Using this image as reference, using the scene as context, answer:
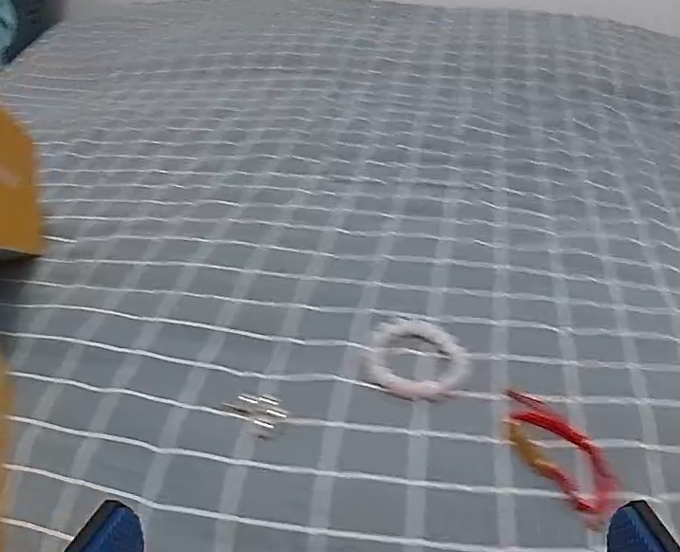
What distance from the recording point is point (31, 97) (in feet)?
2.970

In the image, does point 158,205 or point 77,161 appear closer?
point 158,205

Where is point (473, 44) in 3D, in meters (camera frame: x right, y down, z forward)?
(0.217, -0.397, 0.918)

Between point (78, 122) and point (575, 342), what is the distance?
2.415 feet

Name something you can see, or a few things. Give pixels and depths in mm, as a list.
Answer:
- grey checked bedspread (367, 187): 595 mm

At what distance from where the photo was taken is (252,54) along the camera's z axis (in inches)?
36.29

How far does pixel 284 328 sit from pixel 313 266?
82mm

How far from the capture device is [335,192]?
1.926ft

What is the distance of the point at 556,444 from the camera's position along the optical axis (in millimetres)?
320

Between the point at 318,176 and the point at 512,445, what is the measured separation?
0.376 m

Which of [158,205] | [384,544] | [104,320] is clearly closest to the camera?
[384,544]

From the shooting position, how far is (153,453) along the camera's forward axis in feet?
1.059

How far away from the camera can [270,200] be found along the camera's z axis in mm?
575

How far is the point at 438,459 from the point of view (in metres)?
0.316

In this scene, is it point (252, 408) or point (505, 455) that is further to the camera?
point (252, 408)

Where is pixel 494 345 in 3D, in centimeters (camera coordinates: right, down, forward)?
(10.7, 4.8, 39.6)

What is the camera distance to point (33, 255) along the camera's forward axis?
502mm

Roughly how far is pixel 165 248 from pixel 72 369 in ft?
0.521
